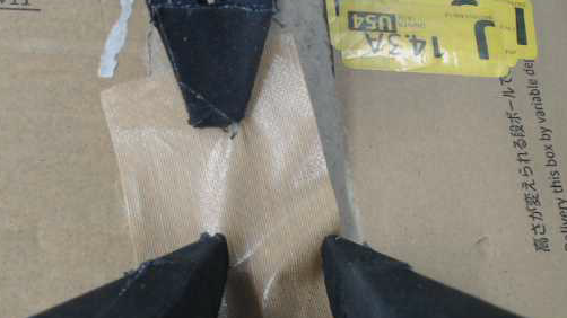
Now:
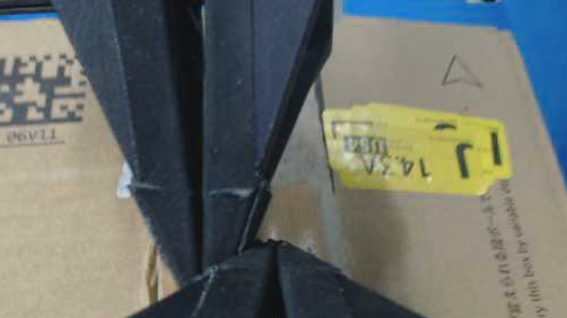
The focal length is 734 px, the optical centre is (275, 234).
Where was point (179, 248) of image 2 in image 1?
moved
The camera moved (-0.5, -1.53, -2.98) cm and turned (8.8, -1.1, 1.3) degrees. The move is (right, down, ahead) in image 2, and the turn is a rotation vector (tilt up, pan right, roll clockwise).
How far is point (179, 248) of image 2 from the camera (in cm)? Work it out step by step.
Match in image 1: it moved, so can't triangulate
Depth: about 12.8 cm
